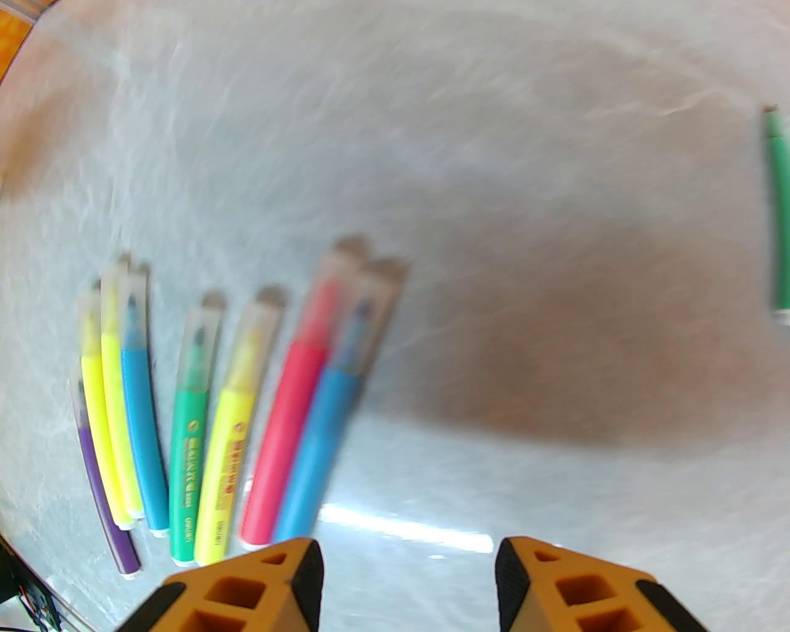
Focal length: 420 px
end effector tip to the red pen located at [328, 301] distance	10 cm
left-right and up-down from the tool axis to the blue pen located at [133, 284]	left by 13 cm, up by 3 cm
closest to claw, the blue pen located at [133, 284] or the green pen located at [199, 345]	the green pen
